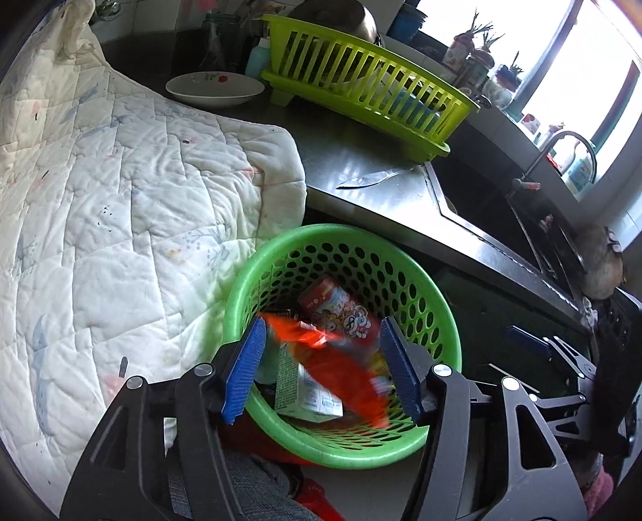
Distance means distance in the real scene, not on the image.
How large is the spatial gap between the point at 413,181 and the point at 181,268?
373mm

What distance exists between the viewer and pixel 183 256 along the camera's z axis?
0.168 metres

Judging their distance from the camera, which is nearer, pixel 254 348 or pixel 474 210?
pixel 254 348

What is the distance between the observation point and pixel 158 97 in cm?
26.0

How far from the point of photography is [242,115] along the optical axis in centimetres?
32.9

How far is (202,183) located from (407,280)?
10.72 inches

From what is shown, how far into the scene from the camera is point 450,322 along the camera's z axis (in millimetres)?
274

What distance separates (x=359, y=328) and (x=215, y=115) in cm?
36.0

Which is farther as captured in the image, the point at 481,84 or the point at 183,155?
the point at 481,84

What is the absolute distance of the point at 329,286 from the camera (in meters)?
0.312

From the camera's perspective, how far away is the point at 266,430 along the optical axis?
0.150 m

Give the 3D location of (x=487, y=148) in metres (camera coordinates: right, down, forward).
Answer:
(0.535, -0.358, 0.616)

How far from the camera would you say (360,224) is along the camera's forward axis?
307mm

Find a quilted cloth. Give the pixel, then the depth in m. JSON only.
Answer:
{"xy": [120, 224], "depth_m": 0.155}

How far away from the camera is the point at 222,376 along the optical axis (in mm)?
72

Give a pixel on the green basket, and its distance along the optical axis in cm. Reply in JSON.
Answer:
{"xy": [240, 296], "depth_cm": 20.5}

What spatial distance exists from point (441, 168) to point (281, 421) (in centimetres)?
78.9

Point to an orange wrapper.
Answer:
[321,353]

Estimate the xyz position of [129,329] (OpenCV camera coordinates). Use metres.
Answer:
(-0.127, 0.047, 0.121)
